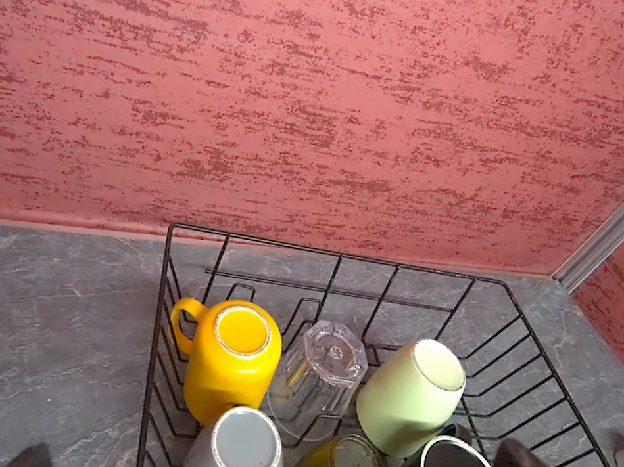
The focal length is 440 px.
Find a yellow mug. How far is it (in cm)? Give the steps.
Pixel: (234, 347)
Endpoints: (188, 363), (281, 346)
Apparent size = √((281 − 188)² + (363 − 346)²) = 95 px
Physical size ≈ 8.3 cm
Distance = focal length × physical size ÷ apparent size = 440 × 8.3 ÷ 95 = 38.4 cm
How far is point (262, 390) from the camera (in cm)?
39.7
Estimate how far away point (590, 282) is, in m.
0.876
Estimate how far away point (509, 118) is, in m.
0.621
